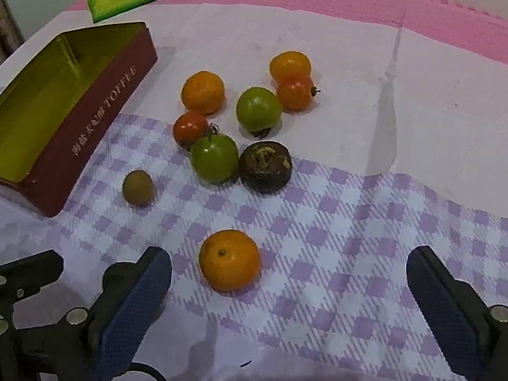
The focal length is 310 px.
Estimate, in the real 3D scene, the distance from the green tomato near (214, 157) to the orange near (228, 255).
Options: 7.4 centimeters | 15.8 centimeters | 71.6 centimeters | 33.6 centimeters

7.4 centimeters

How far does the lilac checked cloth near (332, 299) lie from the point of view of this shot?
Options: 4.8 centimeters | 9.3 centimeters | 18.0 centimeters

18.0 centimeters

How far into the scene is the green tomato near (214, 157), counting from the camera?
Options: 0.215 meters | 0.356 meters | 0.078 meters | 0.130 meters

0.215 meters

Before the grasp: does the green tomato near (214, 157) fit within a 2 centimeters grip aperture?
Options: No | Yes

No

